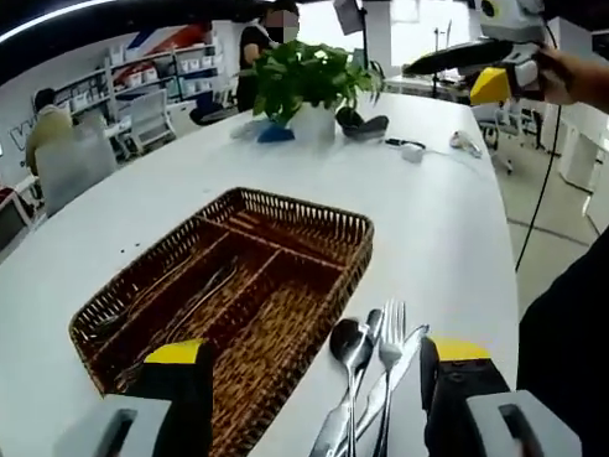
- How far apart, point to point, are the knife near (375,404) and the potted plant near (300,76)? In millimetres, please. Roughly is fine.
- 688 mm
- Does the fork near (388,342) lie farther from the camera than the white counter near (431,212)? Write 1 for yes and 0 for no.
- 0
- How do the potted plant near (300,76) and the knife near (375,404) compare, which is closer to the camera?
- the knife
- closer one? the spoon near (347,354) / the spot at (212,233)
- the spoon near (347,354)
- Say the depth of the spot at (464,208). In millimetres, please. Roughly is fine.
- 420 mm
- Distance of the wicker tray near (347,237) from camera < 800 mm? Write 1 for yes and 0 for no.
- 1
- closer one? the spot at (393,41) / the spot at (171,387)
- the spot at (171,387)
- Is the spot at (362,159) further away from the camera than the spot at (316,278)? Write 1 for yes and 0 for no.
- 1
